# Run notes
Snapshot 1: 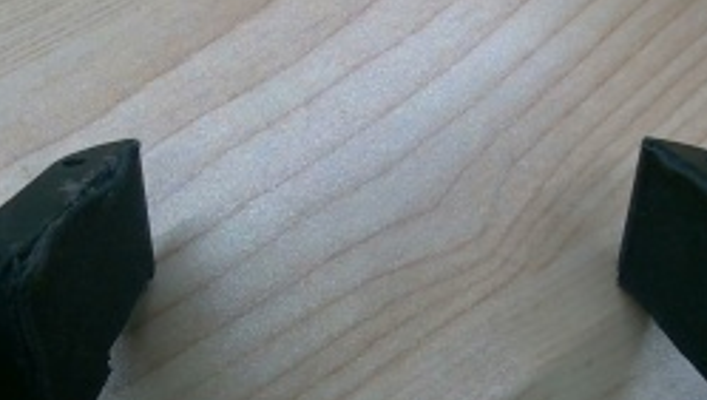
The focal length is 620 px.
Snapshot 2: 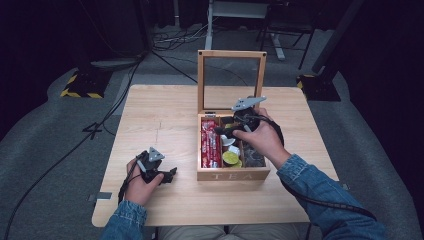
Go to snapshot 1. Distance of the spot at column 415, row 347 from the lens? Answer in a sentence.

The depth of the spot at column 415, row 347 is 3.8 inches.

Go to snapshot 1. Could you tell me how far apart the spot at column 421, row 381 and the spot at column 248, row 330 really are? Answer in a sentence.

A string stretched from the spot at column 421, row 381 to the spot at column 248, row 330 would measure 1.1 inches.

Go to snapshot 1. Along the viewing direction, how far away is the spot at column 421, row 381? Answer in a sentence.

As far as I can tell, the spot at column 421, row 381 is 3.7 inches from the camera.

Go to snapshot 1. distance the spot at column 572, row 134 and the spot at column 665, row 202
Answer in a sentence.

The spot at column 665, row 202 lies at a distance from the spot at column 572, row 134 of about 1.4 inches.

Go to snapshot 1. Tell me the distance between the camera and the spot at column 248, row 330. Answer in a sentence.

The spot at column 248, row 330 sits 3.8 inches from the camera.

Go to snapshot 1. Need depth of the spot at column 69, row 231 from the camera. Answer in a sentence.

Measured from the camera, the spot at column 69, row 231 is 2.7 inches away.

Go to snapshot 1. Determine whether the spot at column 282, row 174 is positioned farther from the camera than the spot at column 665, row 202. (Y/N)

Y

